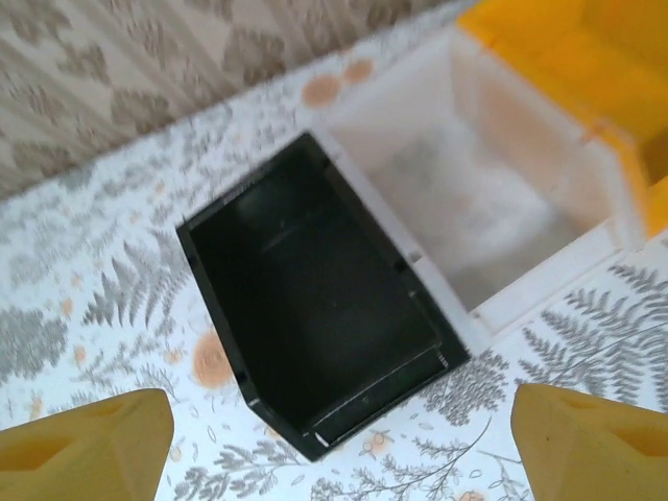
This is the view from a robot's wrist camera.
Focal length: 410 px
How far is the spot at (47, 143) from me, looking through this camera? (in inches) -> ~17.9 inches
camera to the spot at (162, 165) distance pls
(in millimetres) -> ~438 millimetres
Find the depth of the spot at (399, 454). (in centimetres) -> ~26.7 centimetres
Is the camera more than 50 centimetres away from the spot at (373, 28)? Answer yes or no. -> No
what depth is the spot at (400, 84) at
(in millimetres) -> ~285 millimetres
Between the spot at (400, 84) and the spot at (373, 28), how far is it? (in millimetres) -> ~169 millimetres
